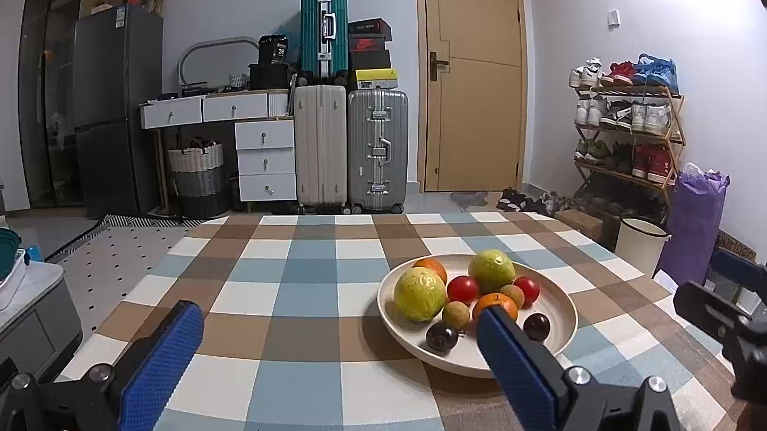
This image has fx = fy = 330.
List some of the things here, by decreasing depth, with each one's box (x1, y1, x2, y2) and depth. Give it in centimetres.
- gray suitcase: [293, 85, 349, 213]; 175.6 cm
- gray suitcase: [347, 89, 408, 213]; 175.3 cm
- black refrigerator: [73, 4, 163, 218]; 154.4 cm
- green guava: [469, 249, 515, 295]; 30.1 cm
- red tomato: [447, 275, 479, 305]; 29.4 cm
- red tomato: [514, 275, 540, 308]; 28.3 cm
- green guava: [394, 267, 446, 322]; 26.4 cm
- orange tangerine: [472, 292, 518, 321]; 25.5 cm
- dark purple plum: [426, 322, 459, 355]; 23.6 cm
- dark purple plum: [523, 313, 550, 342]; 23.1 cm
- white plate: [377, 254, 578, 378]; 23.0 cm

